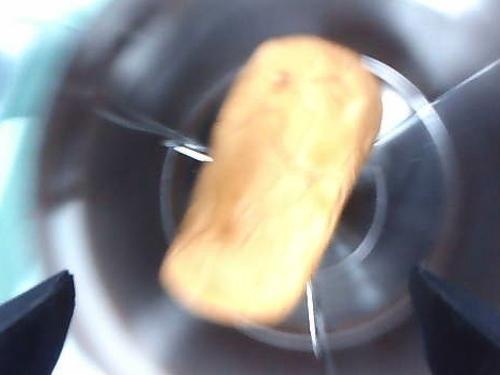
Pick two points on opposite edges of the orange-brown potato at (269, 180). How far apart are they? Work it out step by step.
True size: about 4.3 cm
Opposite edges: (210, 154), (342, 212)
Apparent size = sqrt((342 - 210)^2 + (212 - 154)^2) = 144 px
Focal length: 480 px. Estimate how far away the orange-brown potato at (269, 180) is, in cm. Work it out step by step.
Depth = focal length * true size / apparent size = 480 * 4.3 / 144 = 14.3 cm
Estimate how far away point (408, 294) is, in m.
0.20
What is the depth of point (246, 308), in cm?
13.2
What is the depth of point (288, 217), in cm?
13.2
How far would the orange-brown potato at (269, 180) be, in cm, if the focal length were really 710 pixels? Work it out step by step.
Depth = focal length * true size / apparent size = 710 * 4.3 / 144 = 21.2 cm
